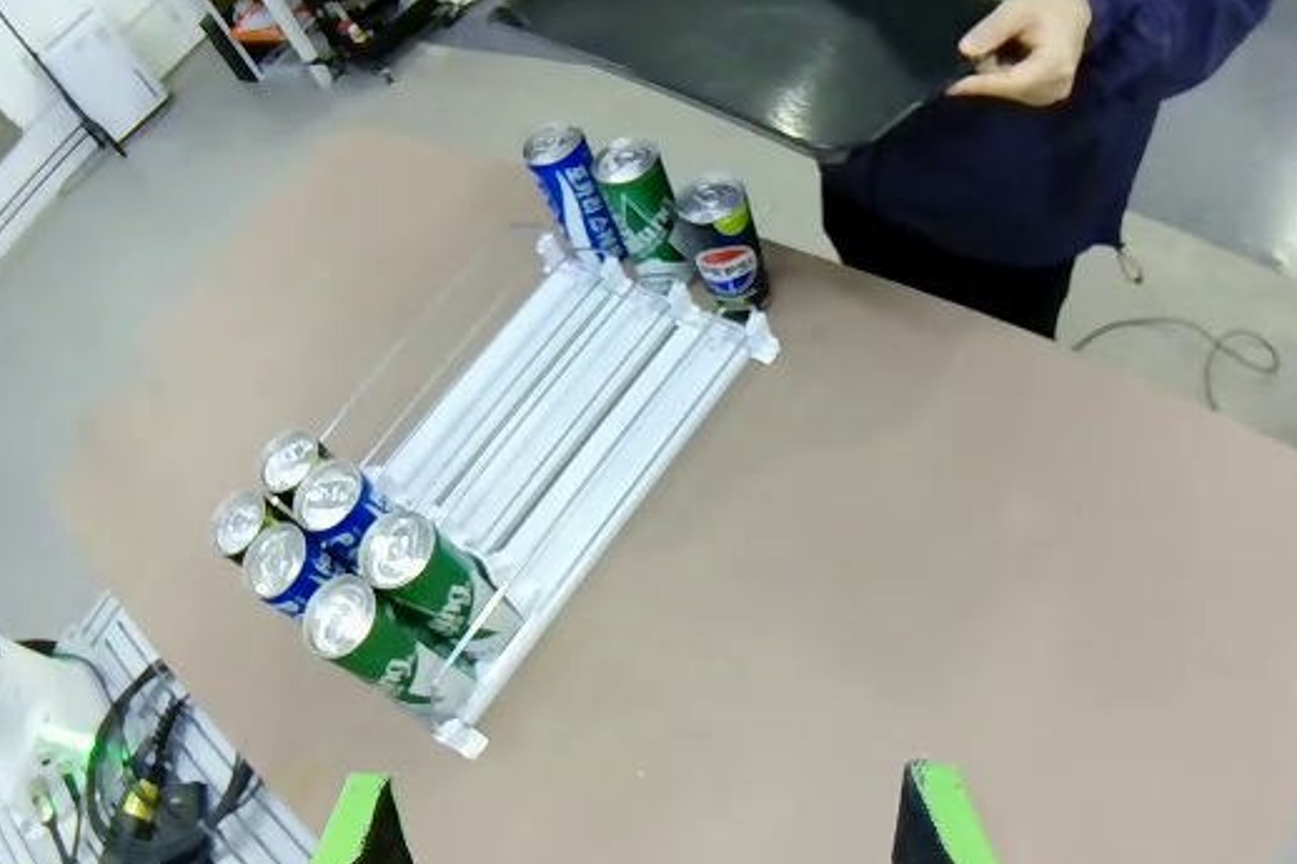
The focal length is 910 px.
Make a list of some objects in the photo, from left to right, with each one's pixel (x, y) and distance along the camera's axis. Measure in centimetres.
1. blue soda can: [281, 567]; 53.9 cm
2. blue soda can: [336, 504]; 55.0 cm
3. green soda can: [346, 624]; 50.4 cm
4. green soda can: [404, 557]; 51.6 cm
5. blue soda can: [559, 156]; 67.5 cm
6. white can rack: [567, 386]; 72.0 cm
7. green soda can: [632, 176]; 64.1 cm

